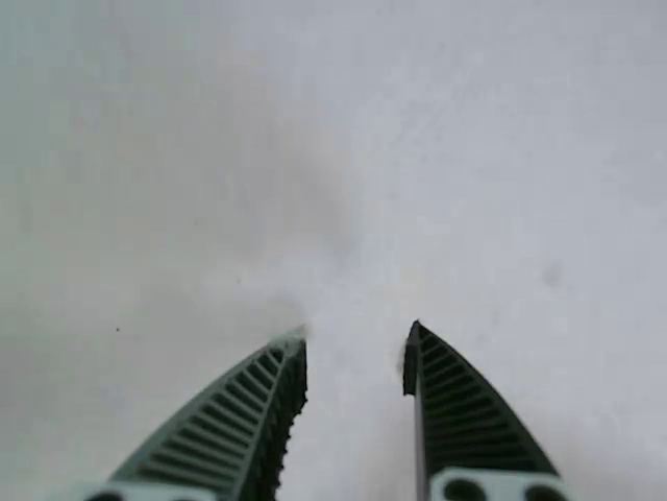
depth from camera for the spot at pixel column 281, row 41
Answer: Looks like 0.165m.
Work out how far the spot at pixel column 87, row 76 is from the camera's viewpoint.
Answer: It's 0.159m away.
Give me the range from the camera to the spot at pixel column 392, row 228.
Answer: 0.174m or so.
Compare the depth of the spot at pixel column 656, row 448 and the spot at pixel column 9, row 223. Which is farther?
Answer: It's the spot at pixel column 656, row 448.
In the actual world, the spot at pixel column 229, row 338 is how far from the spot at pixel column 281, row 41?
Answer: That's roughly 0.106m.
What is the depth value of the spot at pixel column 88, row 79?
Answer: That's 0.159m.
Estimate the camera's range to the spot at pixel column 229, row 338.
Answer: Maybe 0.169m.
